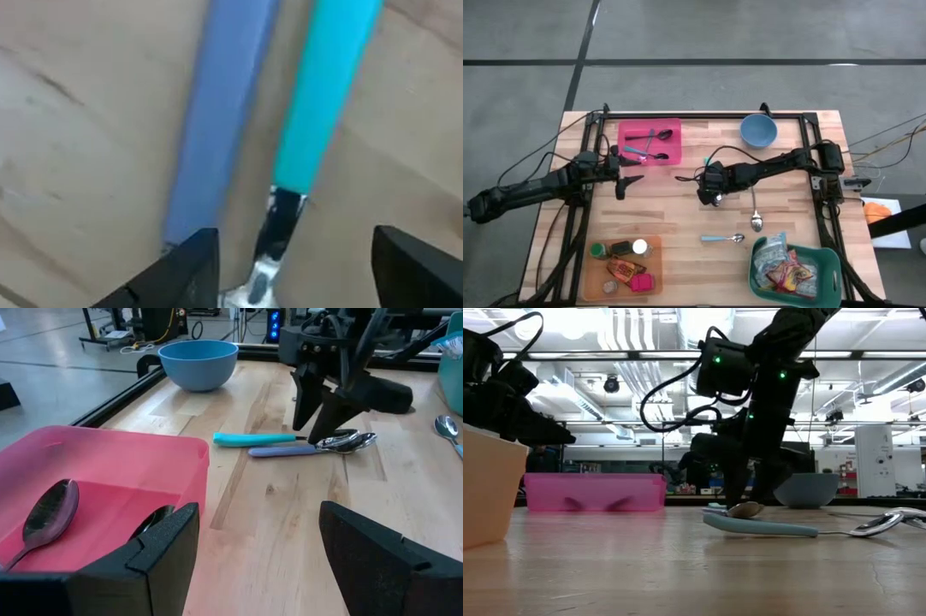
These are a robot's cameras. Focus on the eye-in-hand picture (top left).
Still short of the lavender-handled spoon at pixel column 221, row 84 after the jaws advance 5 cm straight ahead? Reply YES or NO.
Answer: NO
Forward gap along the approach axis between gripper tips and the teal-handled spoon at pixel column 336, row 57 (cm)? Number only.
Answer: 2.4
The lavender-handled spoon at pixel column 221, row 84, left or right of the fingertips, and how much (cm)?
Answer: left: 2.3
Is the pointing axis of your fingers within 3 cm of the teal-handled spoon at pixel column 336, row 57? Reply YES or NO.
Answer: NO
